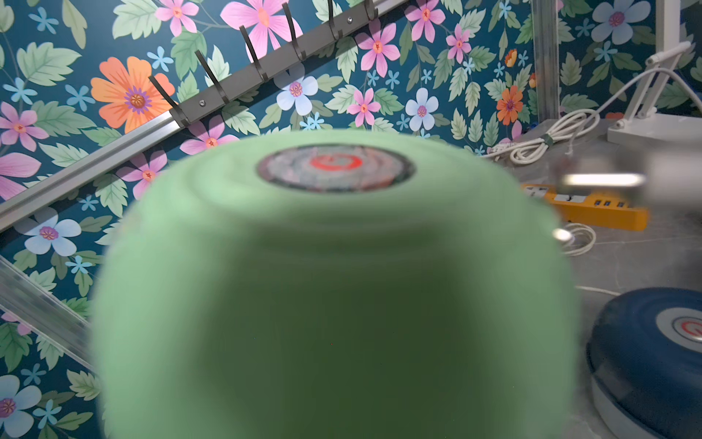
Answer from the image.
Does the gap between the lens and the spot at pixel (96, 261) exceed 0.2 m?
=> yes
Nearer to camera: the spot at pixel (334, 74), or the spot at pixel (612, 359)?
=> the spot at pixel (612, 359)
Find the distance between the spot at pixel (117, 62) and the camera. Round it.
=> about 0.39 m
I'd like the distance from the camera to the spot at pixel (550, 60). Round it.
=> about 0.60 m
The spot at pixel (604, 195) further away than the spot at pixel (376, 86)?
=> no
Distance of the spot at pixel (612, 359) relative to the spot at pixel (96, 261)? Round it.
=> about 0.71 m
